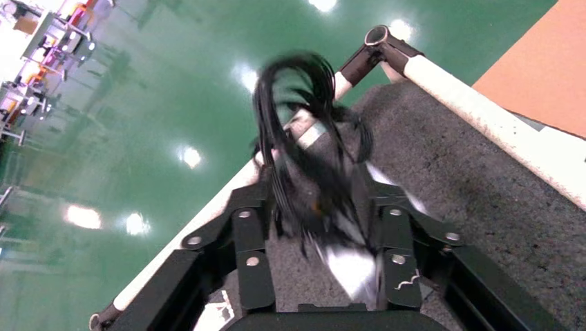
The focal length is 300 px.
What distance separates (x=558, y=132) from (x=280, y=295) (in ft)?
1.18

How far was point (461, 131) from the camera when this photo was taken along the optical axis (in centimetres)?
35.1

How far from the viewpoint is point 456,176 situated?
13.34 inches

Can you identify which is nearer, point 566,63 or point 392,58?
point 566,63

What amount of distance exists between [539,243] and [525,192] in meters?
0.05

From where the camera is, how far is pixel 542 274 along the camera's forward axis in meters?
0.27

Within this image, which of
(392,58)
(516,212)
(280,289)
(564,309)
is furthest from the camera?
(280,289)

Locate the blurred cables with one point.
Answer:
(311, 145)

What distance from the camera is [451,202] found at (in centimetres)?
33.3

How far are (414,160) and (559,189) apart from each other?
0.15 m

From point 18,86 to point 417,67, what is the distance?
251.40 inches

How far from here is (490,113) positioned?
27.1 centimetres

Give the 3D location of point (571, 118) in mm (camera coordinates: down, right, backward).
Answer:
(-43, 235, -253)

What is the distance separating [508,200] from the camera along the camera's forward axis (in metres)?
0.30

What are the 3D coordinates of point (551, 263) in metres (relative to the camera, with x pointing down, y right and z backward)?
(0.085, 0.230, -0.267)

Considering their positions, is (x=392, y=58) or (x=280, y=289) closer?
(x=392, y=58)

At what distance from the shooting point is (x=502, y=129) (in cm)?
26.2

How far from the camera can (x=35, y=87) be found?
4719 millimetres
